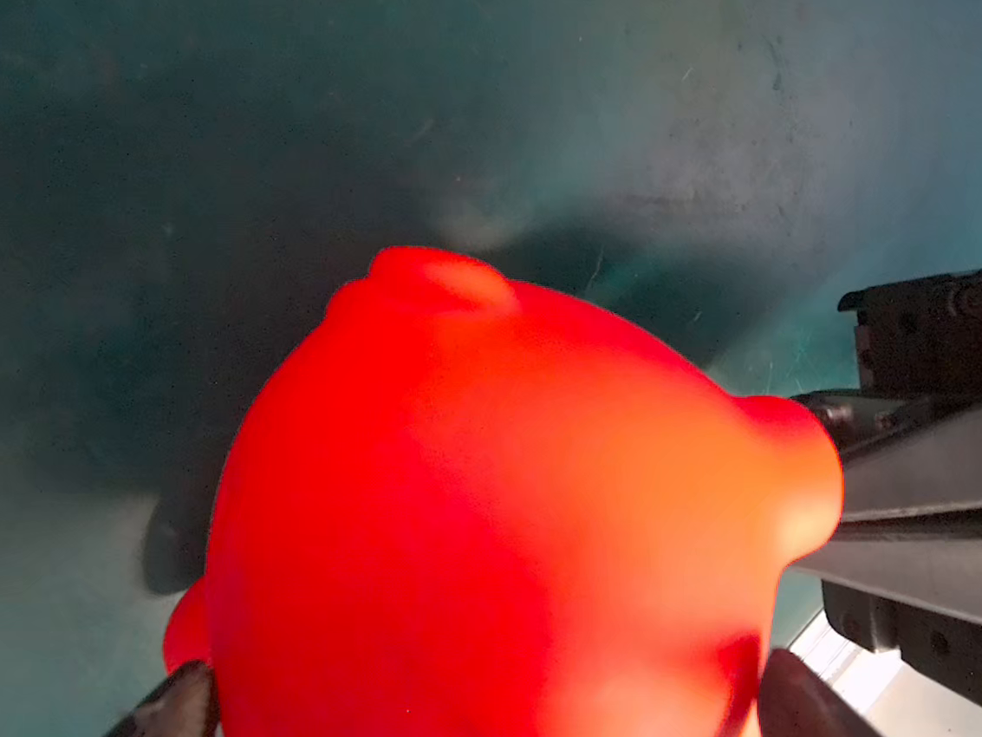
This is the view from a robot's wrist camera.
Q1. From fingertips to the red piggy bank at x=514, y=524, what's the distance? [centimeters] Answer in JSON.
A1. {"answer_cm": 2.7}

